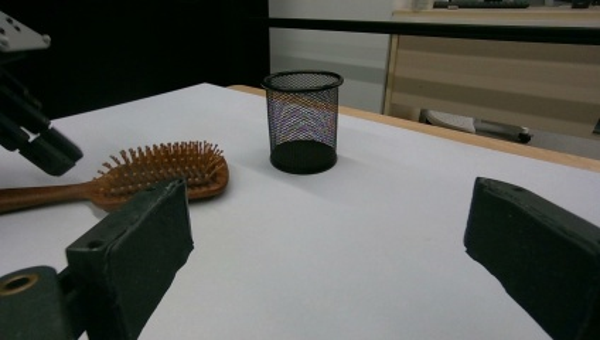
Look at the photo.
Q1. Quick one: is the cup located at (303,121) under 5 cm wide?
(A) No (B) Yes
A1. (A)

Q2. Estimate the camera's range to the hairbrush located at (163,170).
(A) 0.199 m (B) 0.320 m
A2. (B)

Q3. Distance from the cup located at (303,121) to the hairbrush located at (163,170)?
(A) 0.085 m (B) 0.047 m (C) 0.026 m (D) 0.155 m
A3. (D)

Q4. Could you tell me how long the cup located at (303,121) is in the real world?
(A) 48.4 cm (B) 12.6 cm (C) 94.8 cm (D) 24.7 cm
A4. (B)

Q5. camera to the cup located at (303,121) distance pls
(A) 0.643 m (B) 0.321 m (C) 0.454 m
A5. (B)

